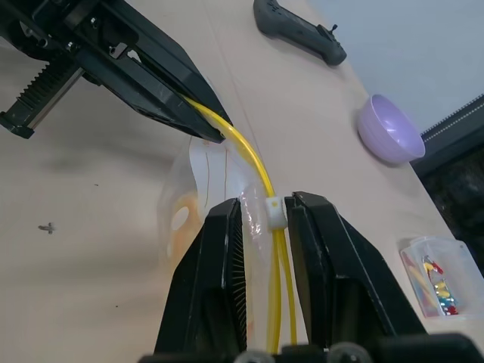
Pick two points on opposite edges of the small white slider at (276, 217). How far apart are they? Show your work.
Real size ≈ 1.1 cm
Opposite edges: (274, 197), (278, 229)
Size in the image = sqrt((278 - 274)^2 + (229 - 197)^2) = 32 px
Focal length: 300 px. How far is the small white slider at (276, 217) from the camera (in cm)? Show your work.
Depth = focal length * real size / size in the image = 300 * 1.1 / 32 = 10.3 cm
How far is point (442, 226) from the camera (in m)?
0.54
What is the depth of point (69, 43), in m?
0.13
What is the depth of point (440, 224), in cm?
54.5
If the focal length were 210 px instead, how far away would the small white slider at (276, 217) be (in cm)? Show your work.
Depth = focal length * real size / size in the image = 210 * 1.1 / 32 = 7.2 cm
